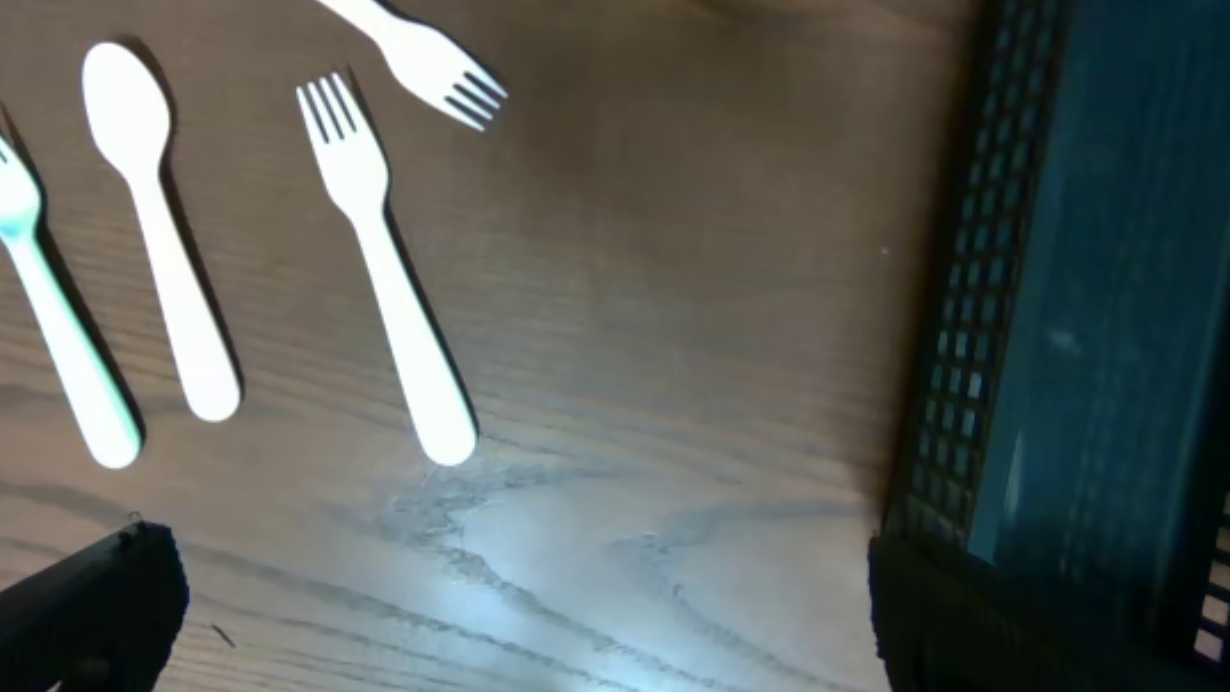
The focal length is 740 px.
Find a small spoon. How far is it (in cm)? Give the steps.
Location: (156, 222)
Edges: (104, 41), (235, 409)
Span in pixels = √((235 − 104)² + (409 − 41)²) = 391 px
Actual span ≈ 16.4 cm
Depth = focal length × actual span ÷ span in pixels = 740 × 16.4 ÷ 391 = 31.0 cm
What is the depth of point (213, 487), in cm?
31.1
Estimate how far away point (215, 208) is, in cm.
31.0
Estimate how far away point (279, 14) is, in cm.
30.7
